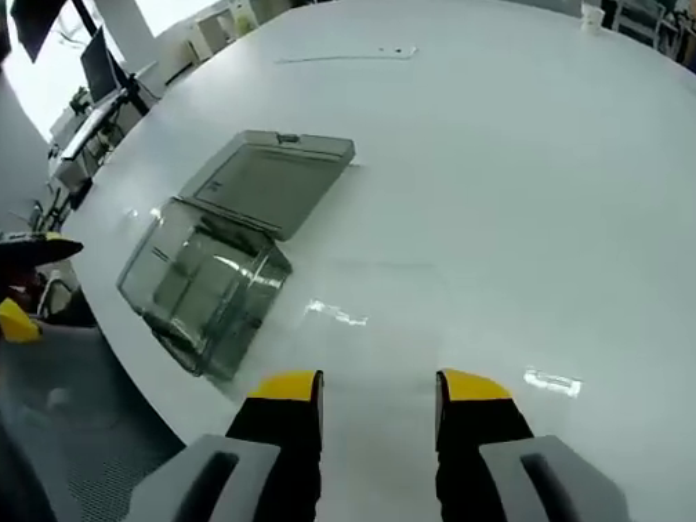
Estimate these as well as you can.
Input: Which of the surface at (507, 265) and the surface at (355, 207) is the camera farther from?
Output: The surface at (355, 207)
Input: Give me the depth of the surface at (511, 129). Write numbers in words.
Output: Two hundred fifty-six millimetres
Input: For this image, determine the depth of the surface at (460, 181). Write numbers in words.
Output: Two hundred forty-one millimetres
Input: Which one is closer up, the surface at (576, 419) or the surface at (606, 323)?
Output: The surface at (576, 419)
